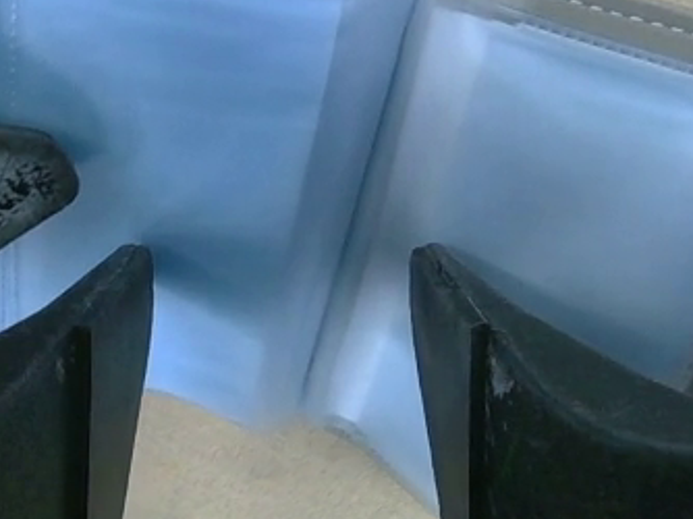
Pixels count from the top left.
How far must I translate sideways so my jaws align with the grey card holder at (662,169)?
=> Something like 60 millimetres to the right.
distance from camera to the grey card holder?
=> It's about 128 millimetres away.
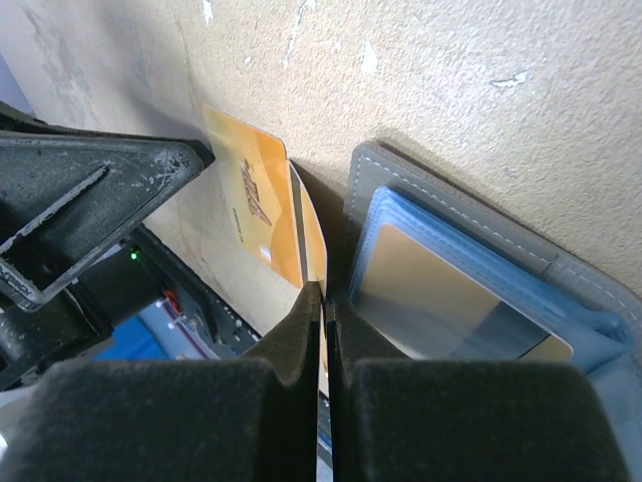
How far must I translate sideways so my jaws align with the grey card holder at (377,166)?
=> Something like 15 millimetres to the right.
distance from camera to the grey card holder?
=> It's about 107 millimetres away.
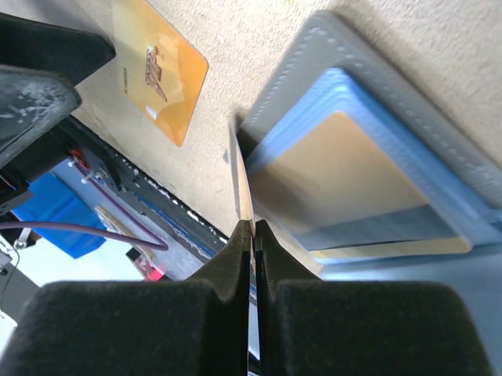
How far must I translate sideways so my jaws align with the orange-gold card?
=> Something like 44 millimetres to the left.
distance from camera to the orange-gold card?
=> It's about 148 millimetres away.
